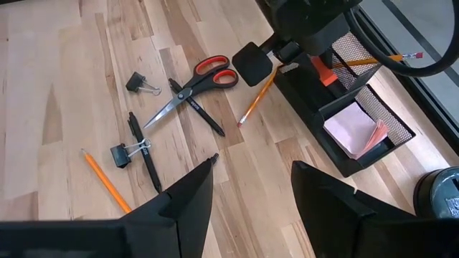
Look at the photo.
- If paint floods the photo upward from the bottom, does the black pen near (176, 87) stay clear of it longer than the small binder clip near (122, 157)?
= yes
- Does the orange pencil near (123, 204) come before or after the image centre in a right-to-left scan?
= after
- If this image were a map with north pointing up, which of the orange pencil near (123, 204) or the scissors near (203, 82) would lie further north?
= the scissors
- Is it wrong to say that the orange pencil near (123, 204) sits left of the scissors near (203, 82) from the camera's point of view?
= no
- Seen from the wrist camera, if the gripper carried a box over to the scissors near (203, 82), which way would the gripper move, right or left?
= left
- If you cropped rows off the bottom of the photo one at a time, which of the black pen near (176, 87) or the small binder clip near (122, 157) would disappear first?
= the small binder clip
